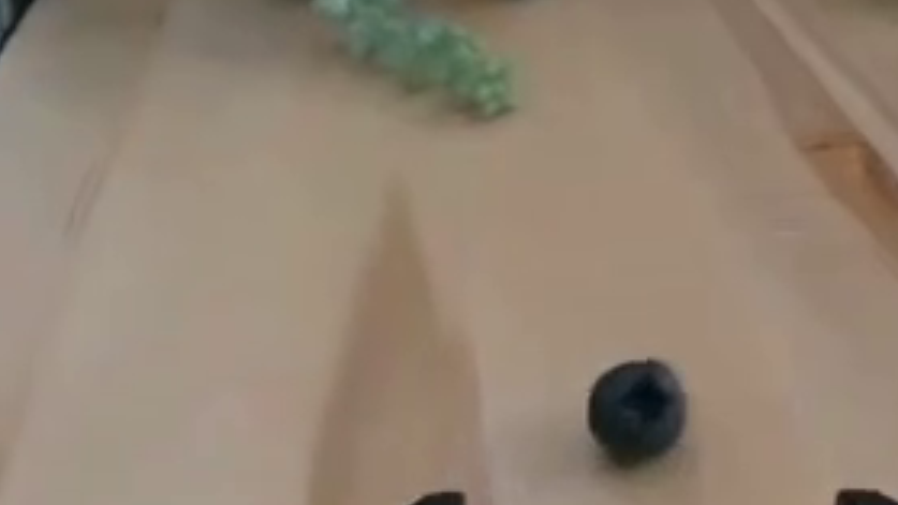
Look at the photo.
With the gripper opened to 0.03 metres, will the tiny dark berry seen at (632,400) fit between the fingers? Yes or no? yes
